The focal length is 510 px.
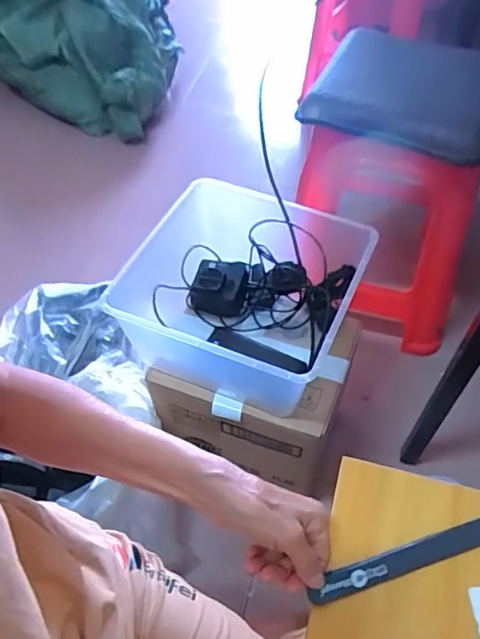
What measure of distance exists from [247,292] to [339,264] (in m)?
0.153

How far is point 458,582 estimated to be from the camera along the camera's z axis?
1.256ft

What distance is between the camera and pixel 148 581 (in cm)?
47.7

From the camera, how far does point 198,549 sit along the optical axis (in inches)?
34.50

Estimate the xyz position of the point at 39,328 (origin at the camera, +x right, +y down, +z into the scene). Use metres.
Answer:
(-0.354, 0.021, 0.938)

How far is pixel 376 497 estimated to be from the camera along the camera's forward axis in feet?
1.391

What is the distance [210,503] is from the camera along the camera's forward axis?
369 mm

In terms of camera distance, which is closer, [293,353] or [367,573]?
[367,573]

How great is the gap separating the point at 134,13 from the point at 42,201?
2.356 ft

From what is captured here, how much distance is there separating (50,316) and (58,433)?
0.610 metres

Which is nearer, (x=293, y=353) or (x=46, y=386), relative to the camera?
(x=46, y=386)

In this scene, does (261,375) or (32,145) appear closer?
(261,375)

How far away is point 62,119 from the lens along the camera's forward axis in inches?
71.80

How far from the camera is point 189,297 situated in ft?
2.811

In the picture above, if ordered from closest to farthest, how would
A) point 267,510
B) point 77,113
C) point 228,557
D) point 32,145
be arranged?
point 267,510, point 228,557, point 77,113, point 32,145

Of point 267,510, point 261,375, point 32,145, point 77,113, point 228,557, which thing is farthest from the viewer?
point 32,145

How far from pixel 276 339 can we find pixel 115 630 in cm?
51.3

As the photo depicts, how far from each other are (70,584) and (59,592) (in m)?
0.011

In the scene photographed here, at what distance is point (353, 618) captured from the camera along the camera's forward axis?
0.362 meters

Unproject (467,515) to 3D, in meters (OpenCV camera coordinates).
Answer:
(0.194, 0.166, 0.409)

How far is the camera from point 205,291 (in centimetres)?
83.9

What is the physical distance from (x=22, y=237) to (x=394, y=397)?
5.467 feet

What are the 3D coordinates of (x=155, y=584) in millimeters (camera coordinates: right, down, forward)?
(-84, 261, 478)
